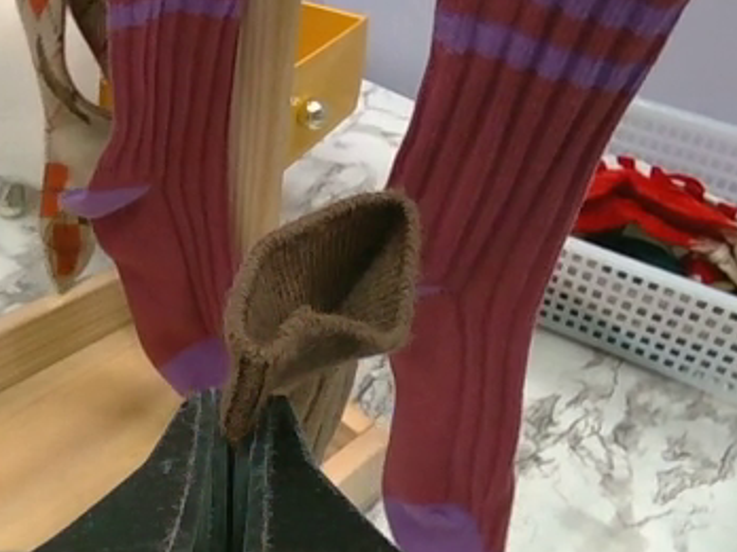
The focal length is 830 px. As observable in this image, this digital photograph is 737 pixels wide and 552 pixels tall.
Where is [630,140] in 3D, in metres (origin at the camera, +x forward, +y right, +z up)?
(0.765, 0.229, 0.119)

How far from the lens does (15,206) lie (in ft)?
2.251

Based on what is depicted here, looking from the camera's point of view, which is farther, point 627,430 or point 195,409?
point 627,430

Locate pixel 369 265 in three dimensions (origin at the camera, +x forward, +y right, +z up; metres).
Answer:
(0.143, 0.000, 0.002)

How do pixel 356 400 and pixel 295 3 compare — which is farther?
pixel 356 400

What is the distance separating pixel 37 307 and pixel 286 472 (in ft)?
1.547

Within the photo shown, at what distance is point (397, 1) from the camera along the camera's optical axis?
962mm

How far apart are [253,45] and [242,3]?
2.0cm

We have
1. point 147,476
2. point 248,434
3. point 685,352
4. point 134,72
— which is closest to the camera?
point 147,476

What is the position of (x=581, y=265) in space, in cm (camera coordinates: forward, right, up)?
(59.2, 14.5, 0.7)

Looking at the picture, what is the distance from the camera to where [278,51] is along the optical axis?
0.380 metres

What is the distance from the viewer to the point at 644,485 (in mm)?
549

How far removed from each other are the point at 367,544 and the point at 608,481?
1.647 feet

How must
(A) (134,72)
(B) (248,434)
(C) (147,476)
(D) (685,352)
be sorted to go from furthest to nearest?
(D) (685,352) > (A) (134,72) > (B) (248,434) > (C) (147,476)

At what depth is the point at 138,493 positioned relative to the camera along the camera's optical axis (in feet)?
0.304

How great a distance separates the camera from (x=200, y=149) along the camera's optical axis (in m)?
0.401

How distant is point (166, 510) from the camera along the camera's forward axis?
0.088 meters

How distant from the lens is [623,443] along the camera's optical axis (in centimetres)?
57.7

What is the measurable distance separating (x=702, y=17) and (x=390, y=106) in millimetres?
317

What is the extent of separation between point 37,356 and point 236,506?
0.460m

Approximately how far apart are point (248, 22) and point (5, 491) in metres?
0.302

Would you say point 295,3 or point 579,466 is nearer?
point 295,3

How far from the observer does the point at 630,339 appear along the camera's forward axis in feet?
2.037
